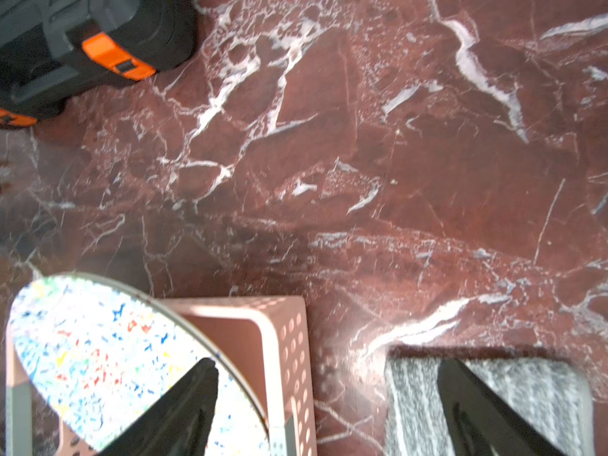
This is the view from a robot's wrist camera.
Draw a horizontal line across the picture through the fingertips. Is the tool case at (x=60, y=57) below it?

no

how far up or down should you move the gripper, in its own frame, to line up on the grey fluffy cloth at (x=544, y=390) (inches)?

down: 3.3

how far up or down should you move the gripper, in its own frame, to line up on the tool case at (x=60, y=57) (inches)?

up: 4.4

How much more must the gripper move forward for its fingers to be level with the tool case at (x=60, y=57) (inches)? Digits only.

9.4

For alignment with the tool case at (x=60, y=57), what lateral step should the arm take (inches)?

left: 10.8

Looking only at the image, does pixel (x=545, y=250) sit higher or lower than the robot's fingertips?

higher

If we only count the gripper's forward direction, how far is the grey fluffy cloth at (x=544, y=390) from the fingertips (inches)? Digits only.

1.8

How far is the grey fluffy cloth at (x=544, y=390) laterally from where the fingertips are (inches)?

right: 5.7

